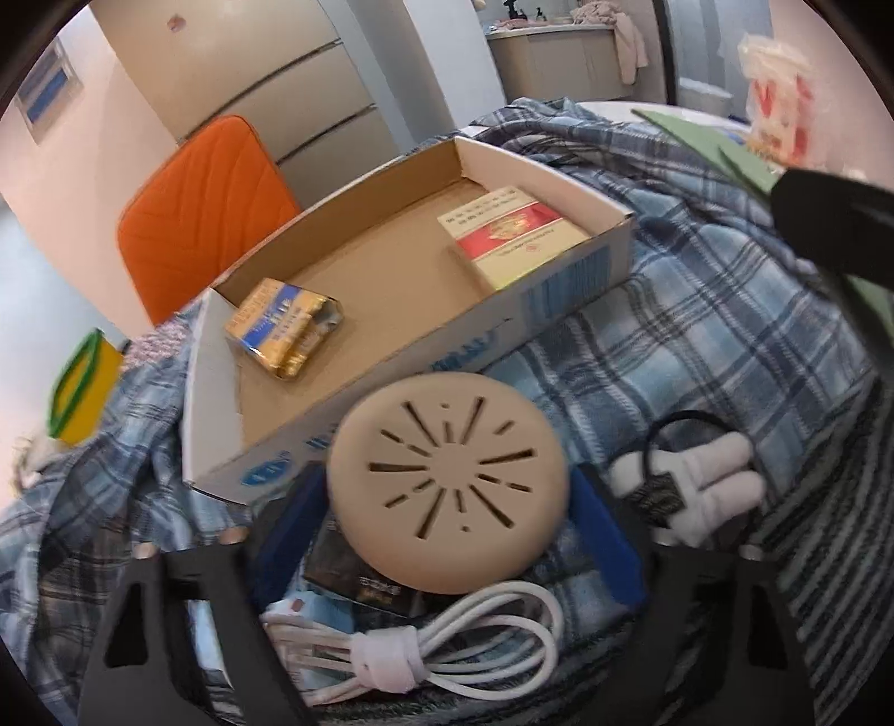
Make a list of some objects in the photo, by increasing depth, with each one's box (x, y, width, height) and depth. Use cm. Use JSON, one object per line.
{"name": "white plush hair tie", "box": [609, 432, 157, 114], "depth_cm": 7.6}
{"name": "white coiled cable", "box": [261, 581, 303, 125], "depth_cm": 8.1}
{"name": "black small box", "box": [303, 513, 123, 105], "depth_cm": 10.8}
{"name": "red and beige cigarette pack", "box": [439, 187, 152, 103], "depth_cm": 16.9}
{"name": "gold and blue pack", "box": [226, 278, 117, 101], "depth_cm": 19.7}
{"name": "white cardboard box", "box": [182, 138, 451, 366], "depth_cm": 24.4}
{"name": "orange chair", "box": [118, 116, 182, 208], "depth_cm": 34.3}

